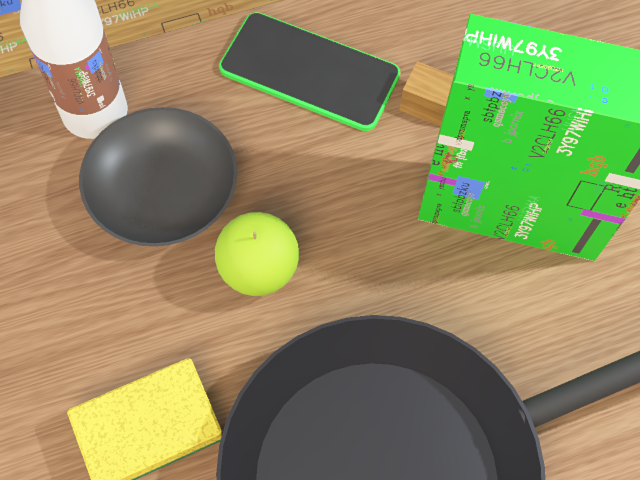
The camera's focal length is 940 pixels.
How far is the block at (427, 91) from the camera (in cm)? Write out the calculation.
Real size: about 4.6 cm
Endpoints: (418, 117), (436, 69)
Apparent size = sqrt((436 - 418)^2 + (117 - 69)^2) = 51 px
Depth = focal length * real size / apparent size = 940 * 4.6 / 51 = 84.8 cm
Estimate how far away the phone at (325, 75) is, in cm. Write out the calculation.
Real size: about 15.7 cm
Endpoints: (233, 39), (387, 100)
Apparent size = sqrt((387 - 233)^2 + (100 - 39)^2) = 166 px
Depth = focal length * real size / apparent size = 940 * 15.7 / 166 = 88.9 cm
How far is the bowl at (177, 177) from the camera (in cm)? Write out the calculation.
Real size: about 13.4 cm
Endpoints: (79, 177), (236, 177)
Apparent size = 236 - 79 = 157 px
Depth = focal length * real size / apparent size = 940 * 13.4 / 157 = 80.2 cm
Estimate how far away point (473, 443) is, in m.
0.733
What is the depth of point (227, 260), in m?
0.741
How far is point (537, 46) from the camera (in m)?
0.635
